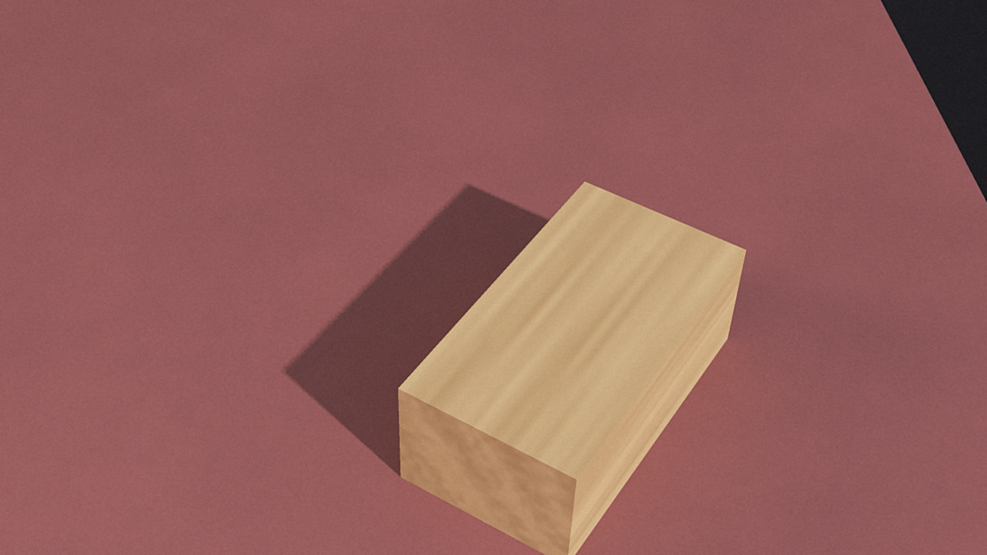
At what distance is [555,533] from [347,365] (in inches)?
2.36

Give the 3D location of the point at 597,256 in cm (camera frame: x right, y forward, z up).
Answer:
(2.0, 27.4, 0.4)

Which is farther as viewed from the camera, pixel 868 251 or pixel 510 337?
pixel 868 251

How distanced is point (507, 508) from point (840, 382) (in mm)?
77

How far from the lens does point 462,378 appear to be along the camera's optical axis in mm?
251

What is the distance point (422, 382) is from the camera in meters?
0.250

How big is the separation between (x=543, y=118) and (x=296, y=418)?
105mm

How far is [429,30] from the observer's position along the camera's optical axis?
1.204ft

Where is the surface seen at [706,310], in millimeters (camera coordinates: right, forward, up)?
(40, 268, -6)

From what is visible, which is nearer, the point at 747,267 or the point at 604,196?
the point at 604,196

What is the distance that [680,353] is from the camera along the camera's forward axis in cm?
26.4

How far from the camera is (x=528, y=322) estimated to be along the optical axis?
26.1cm

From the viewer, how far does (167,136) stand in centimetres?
33.4

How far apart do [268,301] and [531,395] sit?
7.4 cm

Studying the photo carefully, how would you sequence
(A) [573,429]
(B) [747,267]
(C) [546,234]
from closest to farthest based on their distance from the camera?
1. (A) [573,429]
2. (C) [546,234]
3. (B) [747,267]

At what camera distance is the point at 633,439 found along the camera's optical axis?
25.9cm

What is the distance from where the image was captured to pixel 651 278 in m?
0.270
